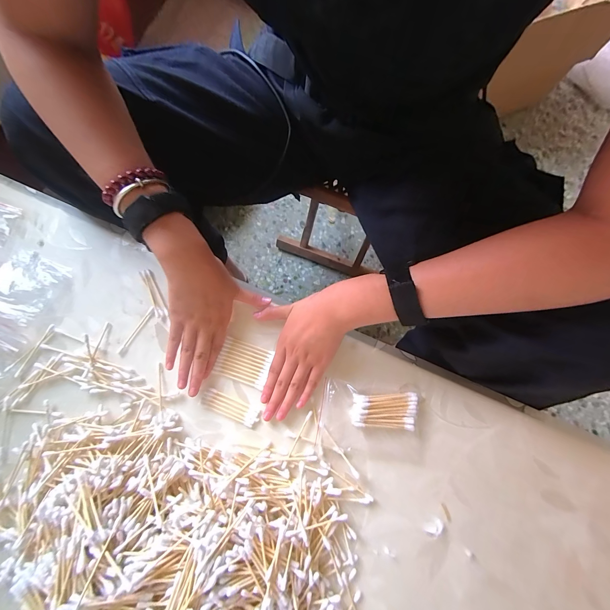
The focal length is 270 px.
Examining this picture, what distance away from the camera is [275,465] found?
0.306 metres

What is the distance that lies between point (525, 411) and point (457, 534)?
16.0 centimetres

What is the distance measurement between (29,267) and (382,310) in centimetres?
42.9

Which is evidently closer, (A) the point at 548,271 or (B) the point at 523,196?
(A) the point at 548,271

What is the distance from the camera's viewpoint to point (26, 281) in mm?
335

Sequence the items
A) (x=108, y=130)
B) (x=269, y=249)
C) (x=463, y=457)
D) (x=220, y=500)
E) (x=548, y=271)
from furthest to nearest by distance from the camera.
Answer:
1. (x=269, y=249)
2. (x=463, y=457)
3. (x=220, y=500)
4. (x=108, y=130)
5. (x=548, y=271)

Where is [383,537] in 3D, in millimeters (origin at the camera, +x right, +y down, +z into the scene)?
(87, 257, 301)

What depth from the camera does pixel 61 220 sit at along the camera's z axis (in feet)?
1.191

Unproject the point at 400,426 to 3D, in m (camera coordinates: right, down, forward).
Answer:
(0.108, 0.138, 0.309)

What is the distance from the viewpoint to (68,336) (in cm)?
33.8

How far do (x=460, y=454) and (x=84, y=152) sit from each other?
1.618 feet

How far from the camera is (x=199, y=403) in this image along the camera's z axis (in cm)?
32.3

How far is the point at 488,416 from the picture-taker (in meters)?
0.327

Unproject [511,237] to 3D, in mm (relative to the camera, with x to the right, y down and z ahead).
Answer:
(164, -54, 216)

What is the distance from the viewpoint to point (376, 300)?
0.251 meters

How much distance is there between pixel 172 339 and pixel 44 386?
17.3 centimetres

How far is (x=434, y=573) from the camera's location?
29.6cm

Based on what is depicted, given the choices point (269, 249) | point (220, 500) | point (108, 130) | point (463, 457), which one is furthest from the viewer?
point (269, 249)

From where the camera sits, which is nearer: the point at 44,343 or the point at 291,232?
the point at 44,343

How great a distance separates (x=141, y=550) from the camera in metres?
0.259

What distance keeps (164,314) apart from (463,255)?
0.336 meters

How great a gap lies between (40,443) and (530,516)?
555 mm

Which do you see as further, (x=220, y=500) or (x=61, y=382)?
(x=61, y=382)
